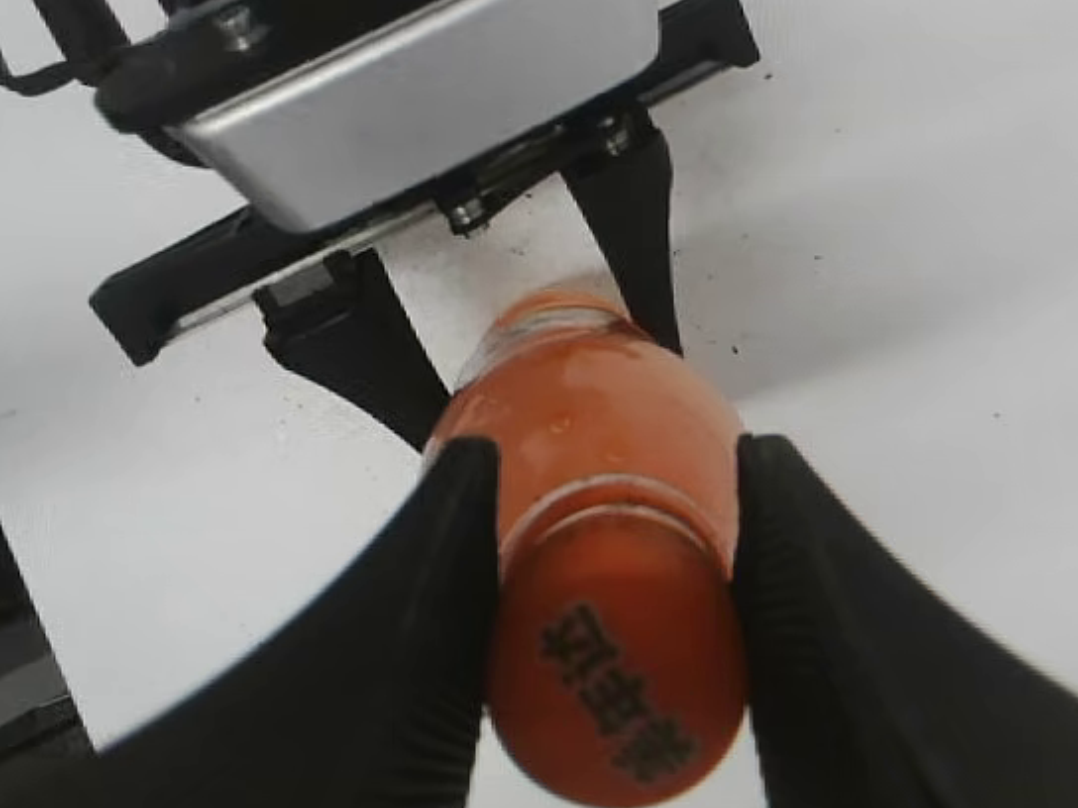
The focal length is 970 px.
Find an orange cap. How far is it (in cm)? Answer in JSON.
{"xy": [619, 654], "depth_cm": 10.3}
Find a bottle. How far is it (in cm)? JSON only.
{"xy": [615, 694], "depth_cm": 10.3}
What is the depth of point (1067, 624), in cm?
37.0
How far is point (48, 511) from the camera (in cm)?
33.0
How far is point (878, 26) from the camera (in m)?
0.35
